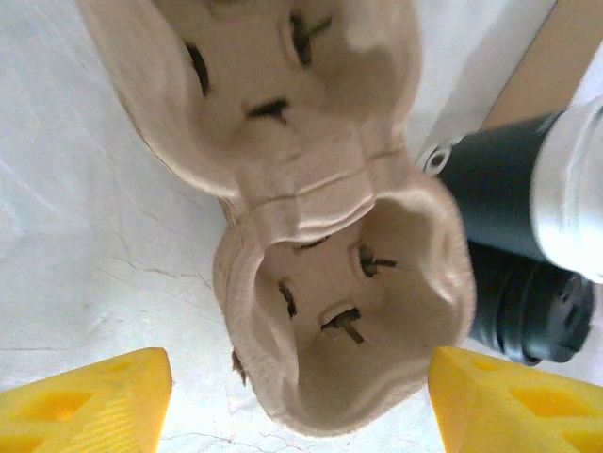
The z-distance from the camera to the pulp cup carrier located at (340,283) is 19.4 centimetres.
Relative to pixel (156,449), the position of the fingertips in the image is higher.
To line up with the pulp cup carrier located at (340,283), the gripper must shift right.
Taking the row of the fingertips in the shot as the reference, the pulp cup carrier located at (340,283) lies above it.
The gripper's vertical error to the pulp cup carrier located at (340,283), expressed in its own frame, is 3.9 centimetres down.
